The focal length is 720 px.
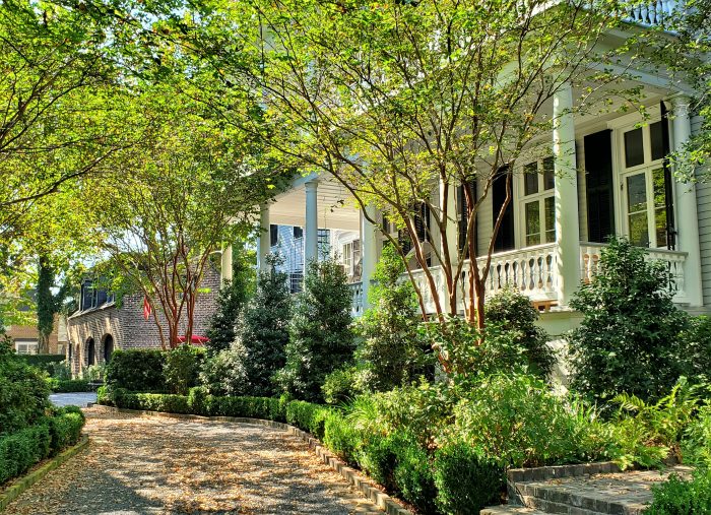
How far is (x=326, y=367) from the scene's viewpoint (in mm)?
14383

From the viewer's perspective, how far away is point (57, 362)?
4162 centimetres

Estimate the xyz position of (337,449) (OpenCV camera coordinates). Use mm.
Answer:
(-255, 2753, 10297)

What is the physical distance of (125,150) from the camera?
1334cm

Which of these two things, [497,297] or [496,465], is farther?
[497,297]

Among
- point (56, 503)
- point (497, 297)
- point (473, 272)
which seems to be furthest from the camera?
point (497, 297)

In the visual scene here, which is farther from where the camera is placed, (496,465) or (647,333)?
(647,333)

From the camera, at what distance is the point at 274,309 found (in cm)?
1797

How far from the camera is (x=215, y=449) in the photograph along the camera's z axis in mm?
12055

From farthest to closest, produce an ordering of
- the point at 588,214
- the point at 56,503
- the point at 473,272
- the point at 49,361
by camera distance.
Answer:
the point at 49,361, the point at 588,214, the point at 473,272, the point at 56,503

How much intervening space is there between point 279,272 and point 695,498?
1467cm

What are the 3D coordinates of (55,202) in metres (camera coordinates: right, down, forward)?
(-7.07, -1.29, 16.92)

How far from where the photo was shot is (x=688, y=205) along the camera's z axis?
1288cm

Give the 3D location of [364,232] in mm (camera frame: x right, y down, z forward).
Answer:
(207, -609, 17234)

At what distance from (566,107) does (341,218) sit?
47.5 ft

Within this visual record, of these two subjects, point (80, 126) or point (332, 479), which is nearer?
point (332, 479)

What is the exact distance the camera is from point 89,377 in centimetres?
3553

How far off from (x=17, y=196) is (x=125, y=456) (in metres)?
7.65

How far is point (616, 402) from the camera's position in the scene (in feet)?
28.4

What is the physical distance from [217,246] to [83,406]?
289 inches

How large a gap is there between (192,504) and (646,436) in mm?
5095

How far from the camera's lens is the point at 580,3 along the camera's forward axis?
9133 millimetres

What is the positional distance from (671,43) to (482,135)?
9.56 feet
